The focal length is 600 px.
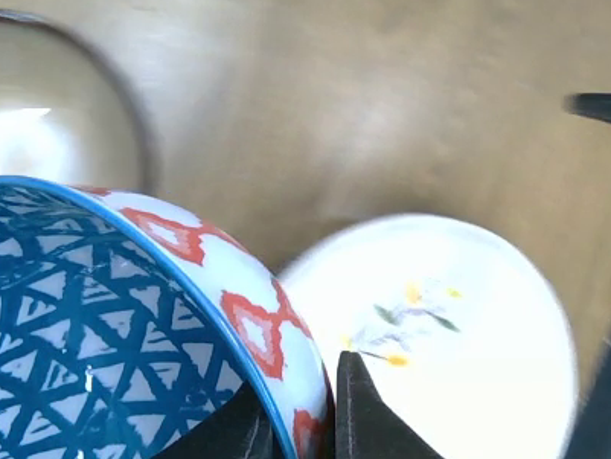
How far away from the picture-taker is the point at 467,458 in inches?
13.20

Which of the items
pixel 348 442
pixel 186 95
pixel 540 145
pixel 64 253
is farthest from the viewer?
pixel 540 145

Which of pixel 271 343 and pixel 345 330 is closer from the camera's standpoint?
pixel 271 343

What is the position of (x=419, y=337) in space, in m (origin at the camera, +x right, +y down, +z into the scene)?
(0.062, 0.058, 0.316)

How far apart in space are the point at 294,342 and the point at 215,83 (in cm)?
24.6

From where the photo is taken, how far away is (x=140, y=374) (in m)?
0.166

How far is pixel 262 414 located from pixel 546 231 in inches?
13.84

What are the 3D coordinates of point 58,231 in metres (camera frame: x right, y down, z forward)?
(-0.060, 0.001, 0.148)

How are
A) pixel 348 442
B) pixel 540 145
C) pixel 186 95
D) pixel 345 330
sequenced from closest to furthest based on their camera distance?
pixel 348 442
pixel 345 330
pixel 186 95
pixel 540 145

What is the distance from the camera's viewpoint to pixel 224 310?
98 millimetres

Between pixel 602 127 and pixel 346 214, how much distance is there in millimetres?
207

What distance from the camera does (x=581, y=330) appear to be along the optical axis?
0.413m

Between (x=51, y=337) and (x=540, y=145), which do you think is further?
(x=540, y=145)

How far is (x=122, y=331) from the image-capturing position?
6.52 inches

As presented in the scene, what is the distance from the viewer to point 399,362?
1.027 ft

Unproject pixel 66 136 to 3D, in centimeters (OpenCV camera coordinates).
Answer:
(-11.6, -4.5, 30.2)

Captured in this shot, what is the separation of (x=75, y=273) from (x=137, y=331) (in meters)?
0.022

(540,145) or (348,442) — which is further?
(540,145)

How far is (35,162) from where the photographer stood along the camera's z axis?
0.969ft

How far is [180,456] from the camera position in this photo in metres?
0.080

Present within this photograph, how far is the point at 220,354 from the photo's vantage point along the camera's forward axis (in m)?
0.159

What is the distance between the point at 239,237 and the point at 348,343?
0.085 meters

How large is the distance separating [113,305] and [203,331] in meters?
0.026
